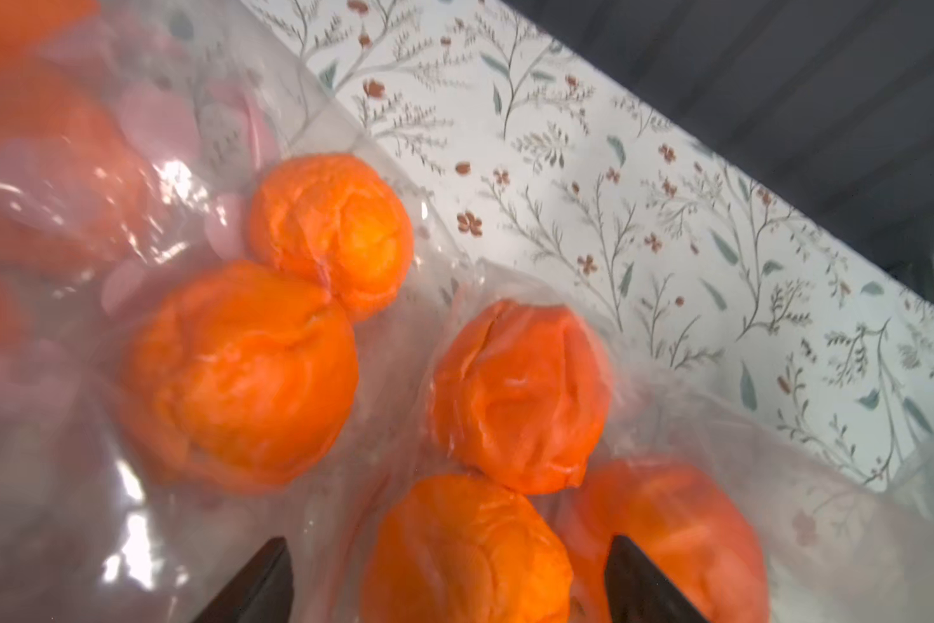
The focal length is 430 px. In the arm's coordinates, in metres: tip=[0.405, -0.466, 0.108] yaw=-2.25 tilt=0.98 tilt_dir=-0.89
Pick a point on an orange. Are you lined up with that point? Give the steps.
Orange: at (464, 588)
Going straight down, the gripper lands at: (406, 556)
Error right in the image ≈ 0.015 m
Error up in the image ≈ -0.008 m
Image right, in the arm's axes = (cos(yaw), sin(yaw)) = (cos(-2.25), sin(-2.25)) = (-0.628, -0.778)
Image up, in the arm's axes = (-sin(yaw), cos(yaw)) = (0.778, -0.628)
Move = error right * image right + error up * image up = 0.015 * (-0.628, -0.778) + (-0.008) * (0.778, -0.628) = (-0.016, -0.007) m
Target = tip + move = (0.405, -0.466) + (-0.016, -0.007) = (0.389, -0.473) m
Length of the move = sqrt((-0.016)^2 + (-0.007)^2) = 0.017 m
Lined up (within 0.02 m)? 0.017 < 0.02, so yes
